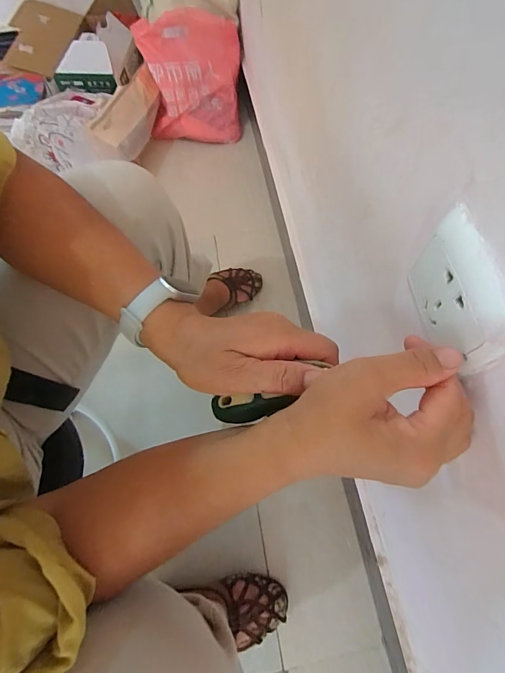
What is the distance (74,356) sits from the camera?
41.9cm

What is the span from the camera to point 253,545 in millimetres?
605

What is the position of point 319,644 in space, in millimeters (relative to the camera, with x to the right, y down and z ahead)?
(104, 466, 581)

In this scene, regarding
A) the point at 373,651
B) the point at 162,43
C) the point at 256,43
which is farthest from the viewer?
the point at 256,43

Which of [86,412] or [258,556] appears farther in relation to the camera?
[86,412]

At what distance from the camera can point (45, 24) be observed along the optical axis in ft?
3.048

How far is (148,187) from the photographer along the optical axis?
0.350 meters

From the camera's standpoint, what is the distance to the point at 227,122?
955mm

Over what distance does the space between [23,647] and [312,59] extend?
46.65 inches

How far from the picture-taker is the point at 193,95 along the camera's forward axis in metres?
0.877

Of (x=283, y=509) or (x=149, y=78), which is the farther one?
(x=149, y=78)

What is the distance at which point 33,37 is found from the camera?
939 millimetres

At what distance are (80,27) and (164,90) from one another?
1.194 ft

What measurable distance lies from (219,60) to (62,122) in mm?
436

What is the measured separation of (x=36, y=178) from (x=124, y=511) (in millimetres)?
244

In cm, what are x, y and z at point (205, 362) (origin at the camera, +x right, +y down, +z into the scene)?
(-2.9, 1.6, 24.1)

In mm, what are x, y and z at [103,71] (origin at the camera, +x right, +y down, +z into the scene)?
(-358, -641, 864)

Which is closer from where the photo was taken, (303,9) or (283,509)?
(283,509)

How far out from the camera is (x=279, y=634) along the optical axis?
58.6 cm

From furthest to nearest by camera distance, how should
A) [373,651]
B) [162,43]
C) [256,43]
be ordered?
[256,43] > [162,43] > [373,651]

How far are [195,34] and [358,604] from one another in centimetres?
121.9

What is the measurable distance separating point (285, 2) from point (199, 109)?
31.7cm

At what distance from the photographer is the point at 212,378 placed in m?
0.238
